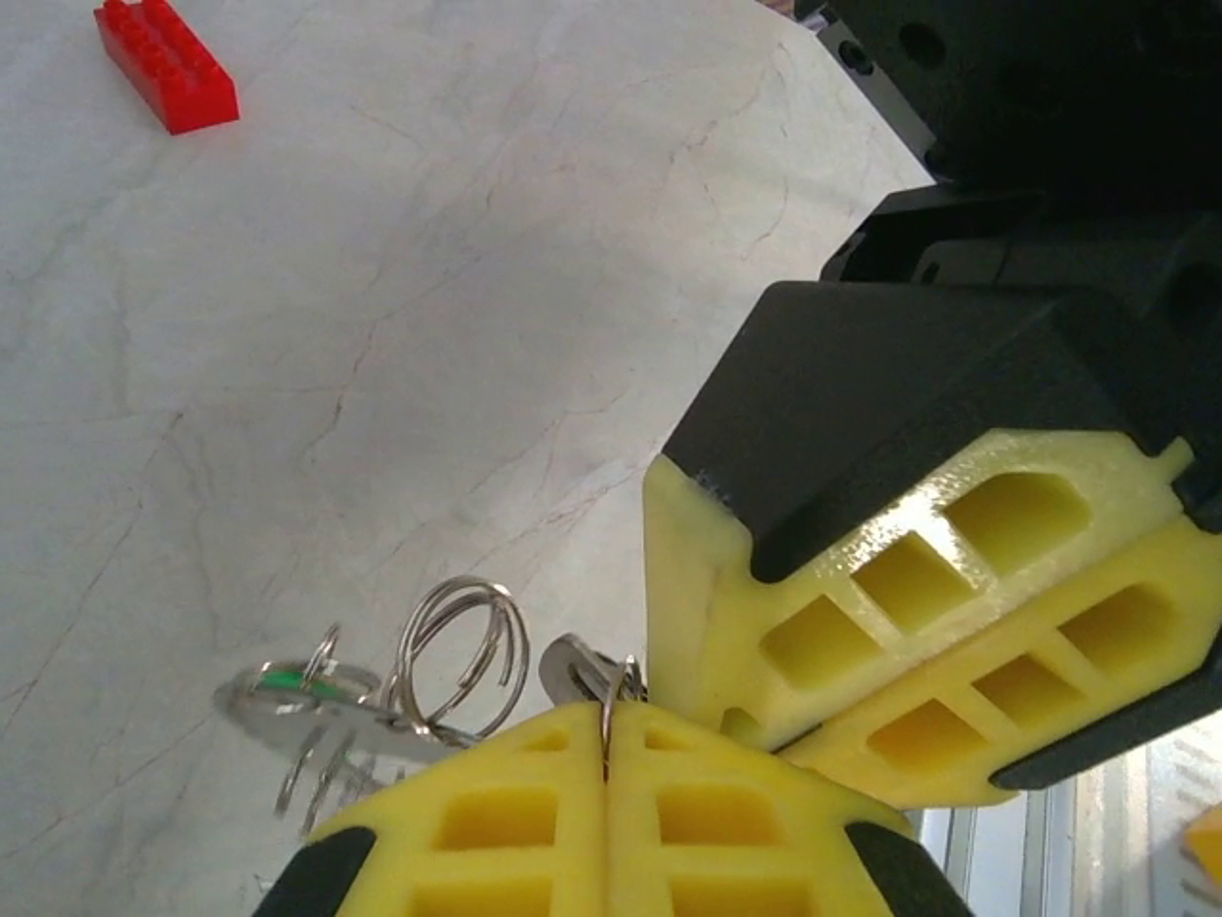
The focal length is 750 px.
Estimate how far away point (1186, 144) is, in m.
0.061
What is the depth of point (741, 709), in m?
0.084
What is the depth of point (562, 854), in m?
0.060
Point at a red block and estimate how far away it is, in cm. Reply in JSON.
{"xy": [149, 42], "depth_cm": 32.3}
